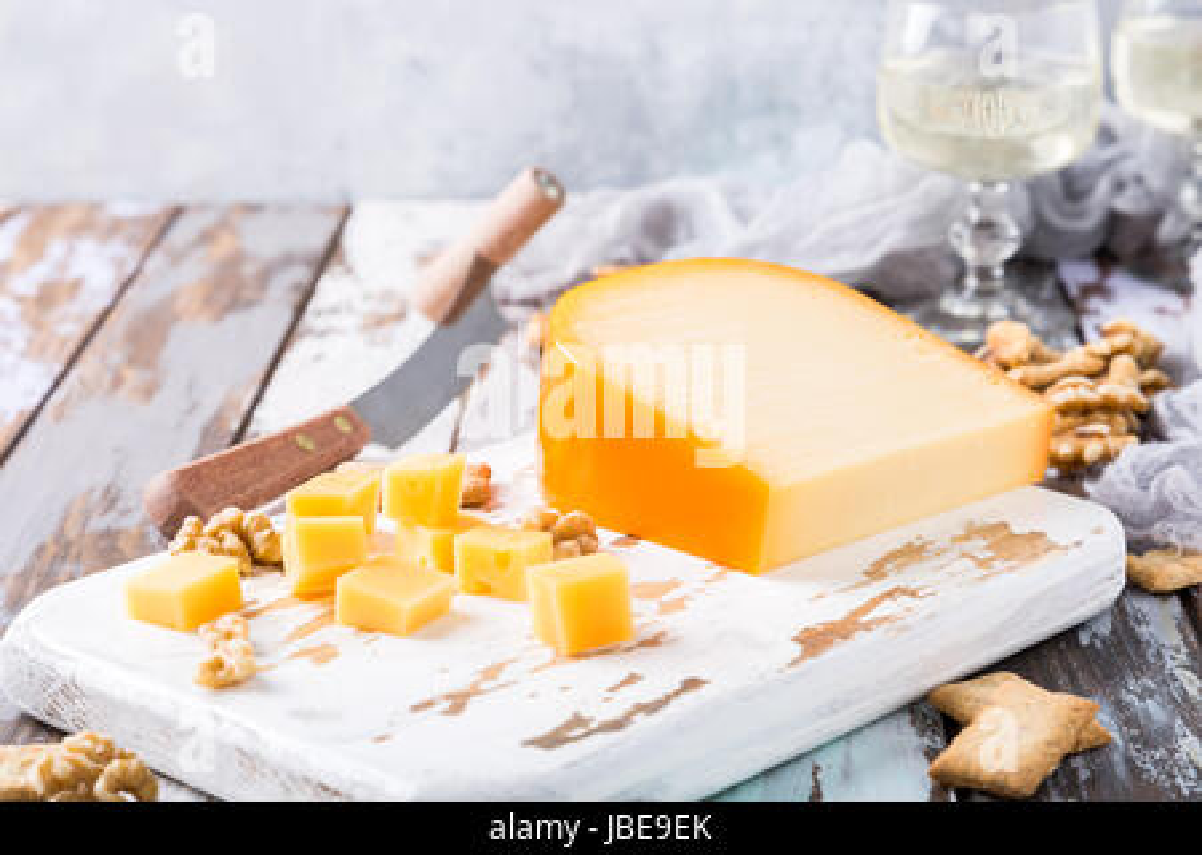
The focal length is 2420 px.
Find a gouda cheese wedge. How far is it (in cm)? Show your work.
Position in the image: (765, 415)
Edges: (540, 394), (1048, 442)
Apparent size = √((1048 - 540)² + (442 - 394)²) = 510 px
True size ≈ 13.7 cm
Depth = focal length · true size / apparent size = 2420 · 13.7 / 510 = 65.0 cm
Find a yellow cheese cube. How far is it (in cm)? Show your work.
Position in the image: (391, 597)
Edges: (335, 599), (452, 591)
Apparent size = √((452 - 335)² + (599 - 591)²) = 117 px
True size ≈ 2.9 cm
Depth = focal length · true size / apparent size = 2420 · 2.9 / 117 = 60.0 cm
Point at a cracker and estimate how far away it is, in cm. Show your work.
Position in the image: (1011, 733)
Edges: (936, 757), (1101, 725)
Apparent size = √((1101 - 936)² + (757 - 725)²) = 168 px
True size ≈ 4.0 cm
Depth = focal length · true size / apparent size = 2420 · 4.0 / 168 = 57.6 cm
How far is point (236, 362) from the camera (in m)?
0.84
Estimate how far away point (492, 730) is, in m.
0.55
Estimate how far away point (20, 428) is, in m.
0.79
